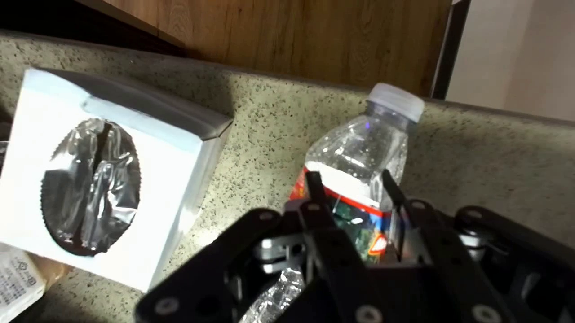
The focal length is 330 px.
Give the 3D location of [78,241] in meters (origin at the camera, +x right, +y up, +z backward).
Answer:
(-0.141, -0.053, -0.221)

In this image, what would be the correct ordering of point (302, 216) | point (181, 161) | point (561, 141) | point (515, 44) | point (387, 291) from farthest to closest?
point (515, 44) → point (561, 141) → point (181, 161) → point (302, 216) → point (387, 291)

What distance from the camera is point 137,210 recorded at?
0.217 meters

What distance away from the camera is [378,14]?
112.3 cm

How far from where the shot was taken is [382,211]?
0.517ft

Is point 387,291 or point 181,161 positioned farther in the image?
point 181,161

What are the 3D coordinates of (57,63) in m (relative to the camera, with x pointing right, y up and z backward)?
(-0.227, 0.097, -0.323)

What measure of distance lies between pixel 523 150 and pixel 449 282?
1.134ft

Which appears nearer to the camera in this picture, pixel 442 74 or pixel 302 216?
pixel 302 216

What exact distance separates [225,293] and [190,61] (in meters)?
0.290

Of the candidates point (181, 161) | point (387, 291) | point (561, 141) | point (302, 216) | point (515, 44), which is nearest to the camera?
point (387, 291)

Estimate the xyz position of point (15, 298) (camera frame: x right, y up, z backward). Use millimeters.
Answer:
(-211, -105, -254)

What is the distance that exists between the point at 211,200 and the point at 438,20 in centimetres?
111.0

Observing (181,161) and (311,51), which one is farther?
(311,51)

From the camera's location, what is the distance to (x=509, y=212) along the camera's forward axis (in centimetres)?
36.7

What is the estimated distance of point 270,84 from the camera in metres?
0.333

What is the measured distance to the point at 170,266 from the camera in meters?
0.371

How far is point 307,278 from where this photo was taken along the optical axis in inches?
4.30

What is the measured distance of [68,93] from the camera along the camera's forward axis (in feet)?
0.663

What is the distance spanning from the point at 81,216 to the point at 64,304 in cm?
23.1

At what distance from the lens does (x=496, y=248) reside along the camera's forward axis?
0.110 meters

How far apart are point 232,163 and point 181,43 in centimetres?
90.4

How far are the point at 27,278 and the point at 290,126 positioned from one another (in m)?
0.262
